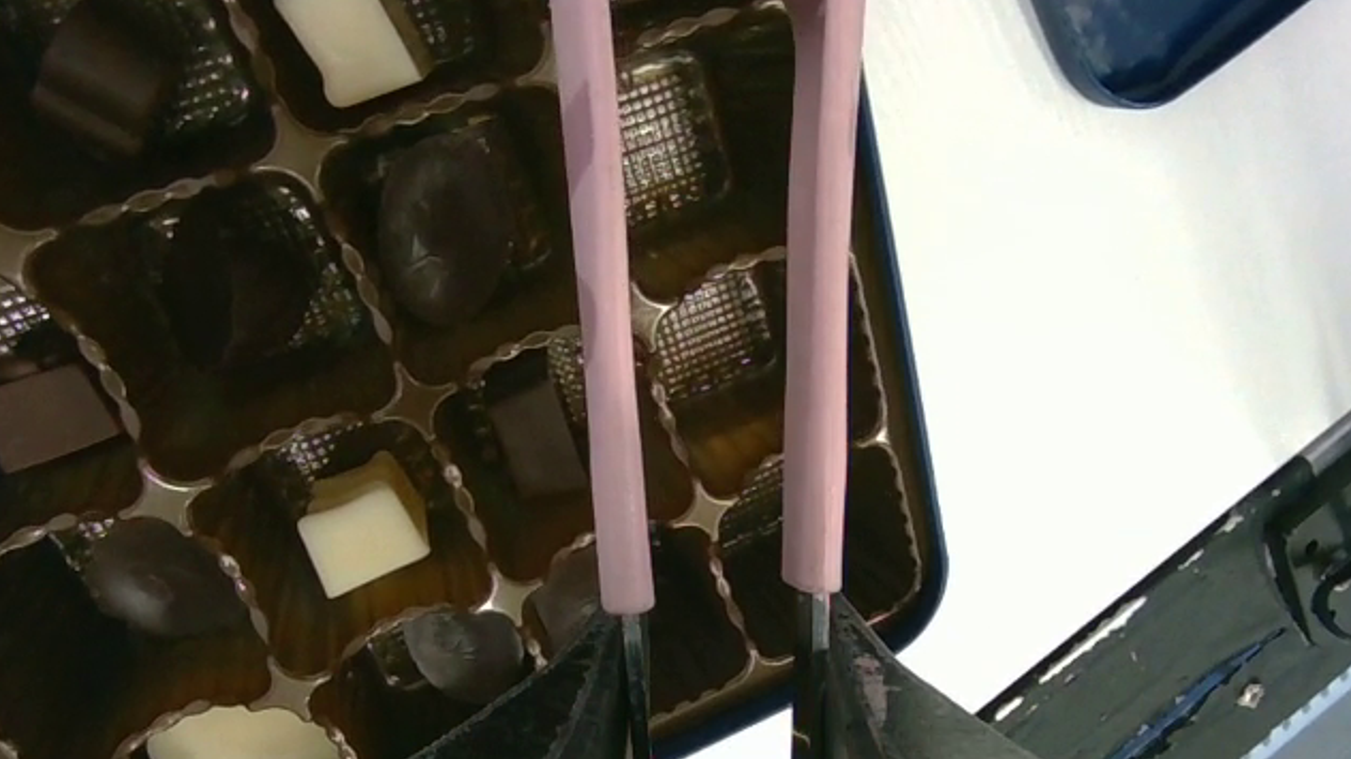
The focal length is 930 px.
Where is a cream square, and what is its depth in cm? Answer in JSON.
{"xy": [362, 529], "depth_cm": 17.7}
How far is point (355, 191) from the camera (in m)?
0.160
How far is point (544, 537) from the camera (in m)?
0.189
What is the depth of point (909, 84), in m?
0.221
